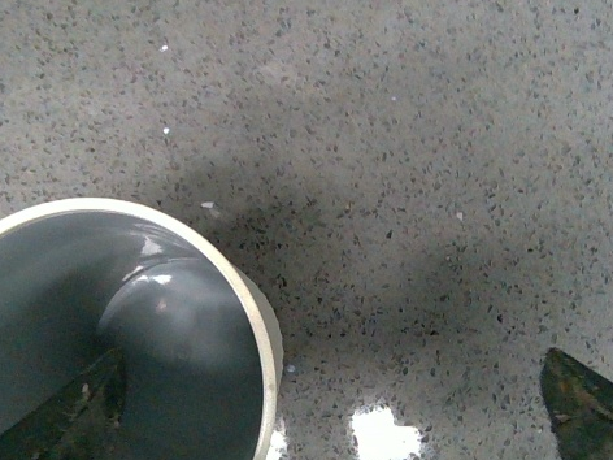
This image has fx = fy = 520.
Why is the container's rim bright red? It isn't red; it's off-white
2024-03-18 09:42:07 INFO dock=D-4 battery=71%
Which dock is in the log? Dock D-4
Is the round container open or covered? Open, with no lid
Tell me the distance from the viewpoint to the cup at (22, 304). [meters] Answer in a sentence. Seen from the camera, the cup at (22, 304) lies at a depth of 0.133 m.
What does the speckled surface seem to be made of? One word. Stone
